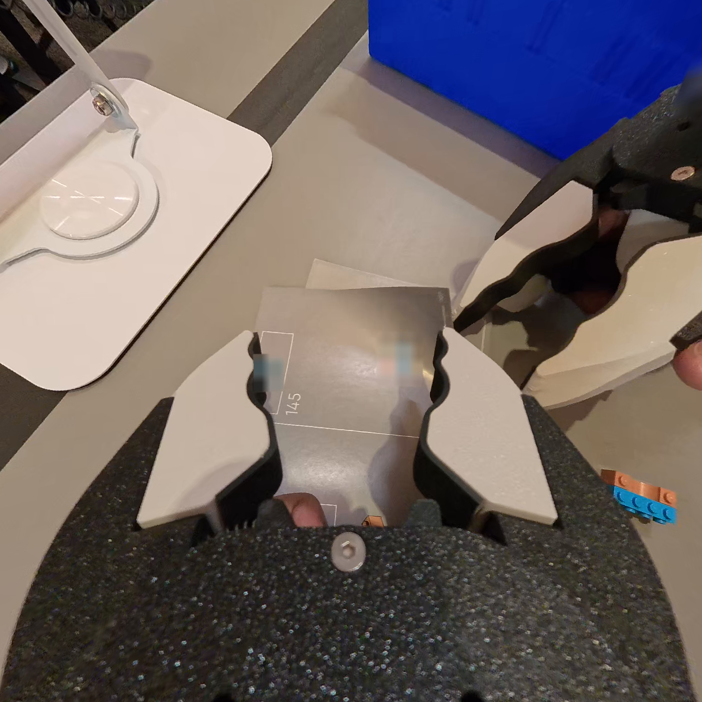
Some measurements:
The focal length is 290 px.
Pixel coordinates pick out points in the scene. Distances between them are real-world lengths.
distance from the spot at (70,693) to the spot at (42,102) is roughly 38 cm
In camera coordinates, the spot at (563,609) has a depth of 4 cm.
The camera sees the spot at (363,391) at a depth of 17 cm.
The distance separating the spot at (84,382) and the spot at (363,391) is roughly 16 cm.
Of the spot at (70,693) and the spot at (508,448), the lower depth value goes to the spot at (70,693).
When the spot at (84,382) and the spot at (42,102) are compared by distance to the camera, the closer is the spot at (84,382).
